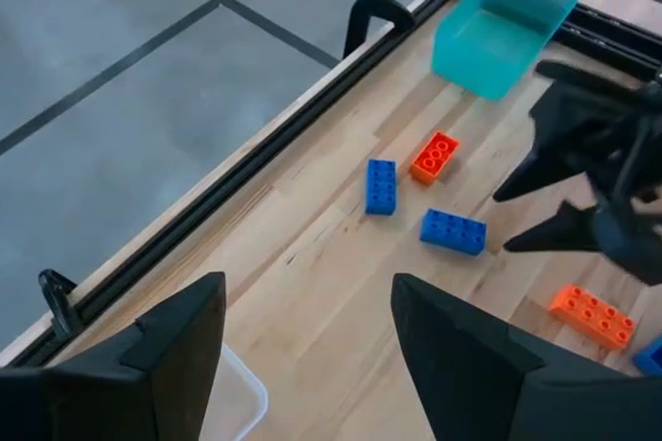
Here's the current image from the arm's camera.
Suppose the red-orange block near (586,312) was accidentally set down in the blue brick near (452,232)'s spot. To return it, should it go left or right in this view?
A: right
B: left

A

Is it wrong to say the blue brick near (452,232) isn't to the left of the red-orange block near (586,312)?
A: no
B: yes

B

